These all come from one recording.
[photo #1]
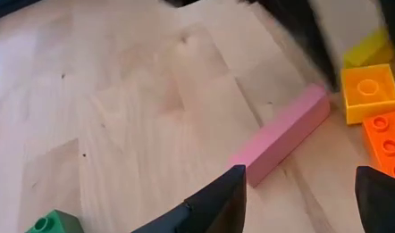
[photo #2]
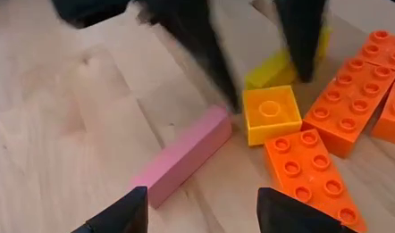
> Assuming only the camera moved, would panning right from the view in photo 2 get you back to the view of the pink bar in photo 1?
No.
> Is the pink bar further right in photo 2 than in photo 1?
No.
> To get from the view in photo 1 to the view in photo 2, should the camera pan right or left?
Right.
